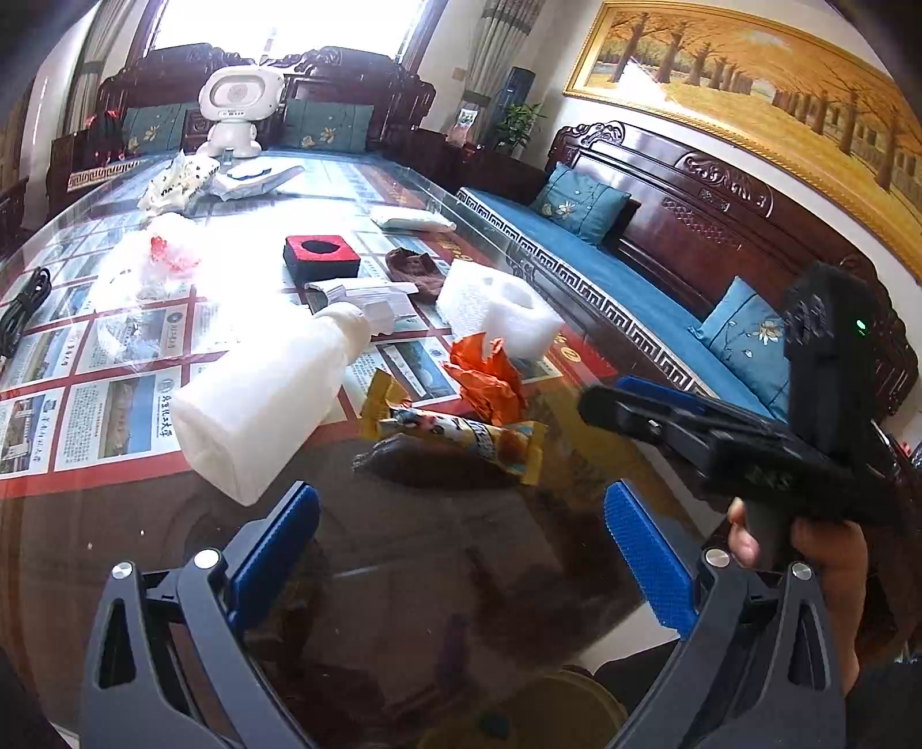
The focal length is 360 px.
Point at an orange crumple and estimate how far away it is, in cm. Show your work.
Pixel: (491, 383)
Edge pixels: (465, 337), (507, 424)
Size in pixels = √((507 - 465)² + (424 - 337)²) = 97 px
Real size ≈ 6.1 cm
Distance = focal length × real size / size in pixels = 360 × 6.1 / 97 = 22.6 cm
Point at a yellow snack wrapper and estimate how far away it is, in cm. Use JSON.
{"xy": [513, 446], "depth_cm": 20.2}
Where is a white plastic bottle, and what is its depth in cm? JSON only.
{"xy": [241, 419], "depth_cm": 12.1}
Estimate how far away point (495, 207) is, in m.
1.377
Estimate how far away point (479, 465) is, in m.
0.217
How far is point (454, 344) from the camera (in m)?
0.235
